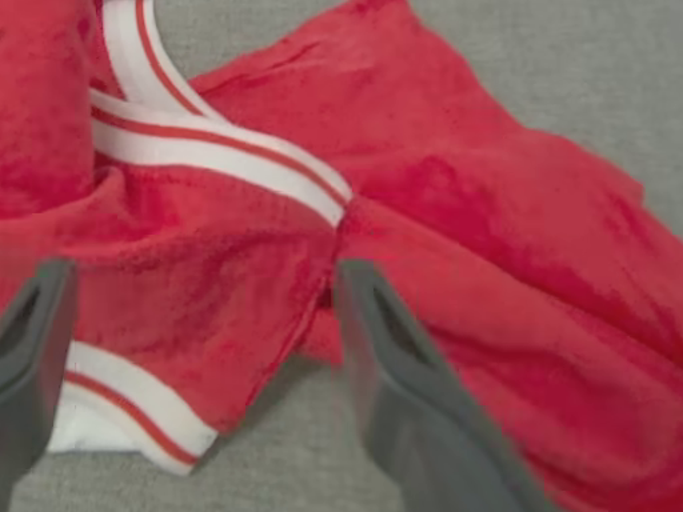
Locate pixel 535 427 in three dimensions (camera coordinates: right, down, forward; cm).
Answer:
(4.6, 4.2, 17.2)

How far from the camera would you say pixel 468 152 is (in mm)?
205

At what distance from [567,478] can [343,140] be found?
118 millimetres

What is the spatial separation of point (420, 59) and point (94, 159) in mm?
129

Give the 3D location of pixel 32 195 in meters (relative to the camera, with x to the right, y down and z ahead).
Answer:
(-0.074, -0.015, 0.145)

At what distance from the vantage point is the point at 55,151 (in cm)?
14.5

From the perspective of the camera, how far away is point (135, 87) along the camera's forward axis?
0.191 metres

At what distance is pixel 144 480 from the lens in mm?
171

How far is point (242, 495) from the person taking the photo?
0.172 metres

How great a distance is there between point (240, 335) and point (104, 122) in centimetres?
6.7

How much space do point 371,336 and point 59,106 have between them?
0.101 metres

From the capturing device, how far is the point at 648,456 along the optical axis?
0.171 m

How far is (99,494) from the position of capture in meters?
0.168

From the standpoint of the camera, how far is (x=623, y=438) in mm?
173

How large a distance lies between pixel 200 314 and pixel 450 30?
0.157m

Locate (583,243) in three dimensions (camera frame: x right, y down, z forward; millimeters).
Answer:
(61, -4, 185)

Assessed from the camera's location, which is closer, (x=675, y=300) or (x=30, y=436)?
(x=30, y=436)

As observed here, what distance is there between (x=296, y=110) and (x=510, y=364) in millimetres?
109

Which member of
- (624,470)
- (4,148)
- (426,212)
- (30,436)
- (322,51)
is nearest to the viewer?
(30,436)

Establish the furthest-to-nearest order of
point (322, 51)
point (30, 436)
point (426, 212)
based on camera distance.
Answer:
point (322, 51), point (426, 212), point (30, 436)

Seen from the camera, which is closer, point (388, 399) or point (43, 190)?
point (388, 399)

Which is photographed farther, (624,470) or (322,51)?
(322,51)

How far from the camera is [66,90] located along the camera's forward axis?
148 millimetres
